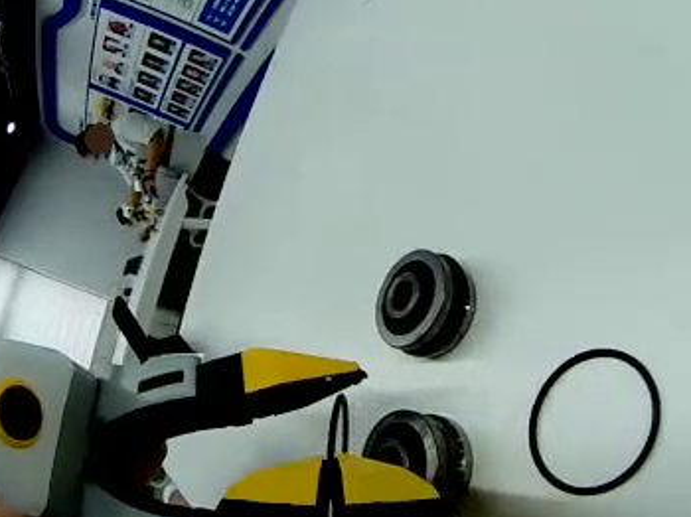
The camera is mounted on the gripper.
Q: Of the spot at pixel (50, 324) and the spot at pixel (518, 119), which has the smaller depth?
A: the spot at pixel (518, 119)
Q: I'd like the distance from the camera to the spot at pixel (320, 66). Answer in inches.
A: roughly 19.5 inches
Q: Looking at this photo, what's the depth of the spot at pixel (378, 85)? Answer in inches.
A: roughly 12.4 inches
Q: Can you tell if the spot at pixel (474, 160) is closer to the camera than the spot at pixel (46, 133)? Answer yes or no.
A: yes
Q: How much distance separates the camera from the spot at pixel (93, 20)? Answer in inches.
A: roughly 89.0 inches
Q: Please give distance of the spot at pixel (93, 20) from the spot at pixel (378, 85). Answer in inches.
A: roughly 122.1 inches
